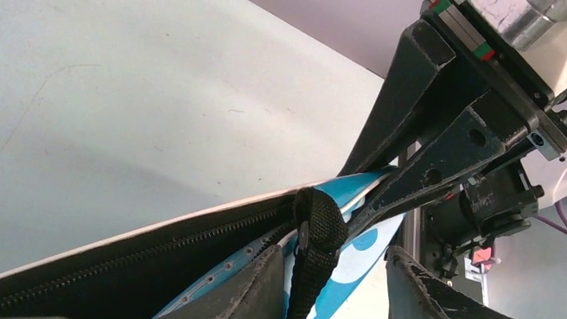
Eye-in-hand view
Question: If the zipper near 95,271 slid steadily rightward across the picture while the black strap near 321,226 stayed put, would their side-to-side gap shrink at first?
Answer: Yes.

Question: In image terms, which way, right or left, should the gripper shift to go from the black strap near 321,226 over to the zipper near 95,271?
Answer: Left.

